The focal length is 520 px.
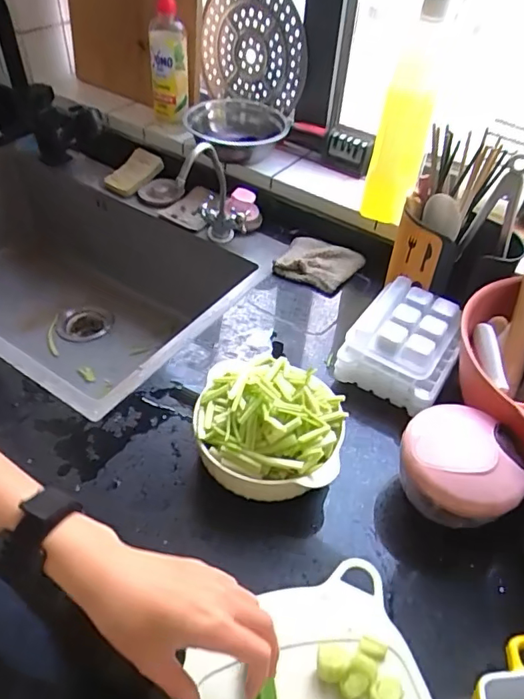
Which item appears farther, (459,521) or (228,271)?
(228,271)

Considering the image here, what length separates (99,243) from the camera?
1.082 metres

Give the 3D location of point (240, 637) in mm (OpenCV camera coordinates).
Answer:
(-14, 191, 344)

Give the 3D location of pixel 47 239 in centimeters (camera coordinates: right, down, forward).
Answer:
(-47.9, -24.7, 116.6)

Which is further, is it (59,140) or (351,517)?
(59,140)

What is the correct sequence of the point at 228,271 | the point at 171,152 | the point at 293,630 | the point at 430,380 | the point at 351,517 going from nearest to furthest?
the point at 293,630
the point at 351,517
the point at 430,380
the point at 228,271
the point at 171,152

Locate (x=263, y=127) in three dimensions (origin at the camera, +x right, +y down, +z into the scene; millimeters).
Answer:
(2, -429, 1007)

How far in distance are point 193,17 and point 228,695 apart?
1.111 metres

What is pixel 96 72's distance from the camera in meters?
1.182

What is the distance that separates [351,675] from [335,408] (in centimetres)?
24.6

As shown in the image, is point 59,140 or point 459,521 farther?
point 59,140

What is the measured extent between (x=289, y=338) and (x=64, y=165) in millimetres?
641

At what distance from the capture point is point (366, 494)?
0.570m

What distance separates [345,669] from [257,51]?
99.9 cm

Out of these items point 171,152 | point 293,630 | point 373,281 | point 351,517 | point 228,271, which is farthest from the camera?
point 171,152

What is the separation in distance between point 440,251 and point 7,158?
3.146ft

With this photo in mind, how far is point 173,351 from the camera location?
27.62 inches

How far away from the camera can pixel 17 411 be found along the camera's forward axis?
2.057 feet

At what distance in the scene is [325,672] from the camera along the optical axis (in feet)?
1.417

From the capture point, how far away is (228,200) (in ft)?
2.945

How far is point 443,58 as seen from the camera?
0.608 meters

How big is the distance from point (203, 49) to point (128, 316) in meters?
0.566

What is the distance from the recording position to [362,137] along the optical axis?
0.925 m
